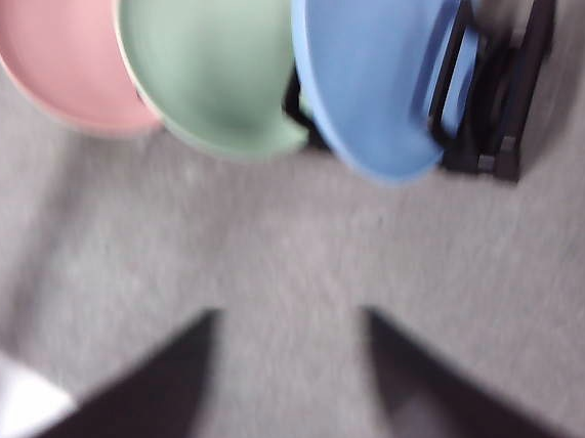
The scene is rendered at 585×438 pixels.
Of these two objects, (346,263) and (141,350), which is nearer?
(346,263)

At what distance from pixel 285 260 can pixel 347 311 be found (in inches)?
2.80

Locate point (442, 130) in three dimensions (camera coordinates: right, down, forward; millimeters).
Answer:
(104, -62, 322)

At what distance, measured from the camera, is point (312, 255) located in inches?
15.52

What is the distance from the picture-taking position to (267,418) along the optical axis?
14.80 inches

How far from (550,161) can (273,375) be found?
26.8cm

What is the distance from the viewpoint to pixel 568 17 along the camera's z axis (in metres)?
0.355

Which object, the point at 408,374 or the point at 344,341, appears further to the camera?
the point at 344,341

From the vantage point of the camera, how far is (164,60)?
1.157ft

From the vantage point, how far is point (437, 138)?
326 millimetres

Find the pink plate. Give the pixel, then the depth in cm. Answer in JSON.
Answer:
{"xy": [50, 54], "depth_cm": 44.4}

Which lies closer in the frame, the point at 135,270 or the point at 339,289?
the point at 339,289

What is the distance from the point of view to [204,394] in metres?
0.108

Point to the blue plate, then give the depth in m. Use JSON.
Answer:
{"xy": [377, 66], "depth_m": 0.309}

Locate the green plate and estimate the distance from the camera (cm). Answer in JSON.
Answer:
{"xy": [207, 59], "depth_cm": 37.7}

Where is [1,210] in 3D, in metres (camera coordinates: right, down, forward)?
(-0.377, -0.011, 0.598)

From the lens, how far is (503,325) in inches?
12.77

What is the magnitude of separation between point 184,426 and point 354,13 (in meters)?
0.262

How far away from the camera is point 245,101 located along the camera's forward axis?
392 millimetres

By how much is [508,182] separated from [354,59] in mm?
150
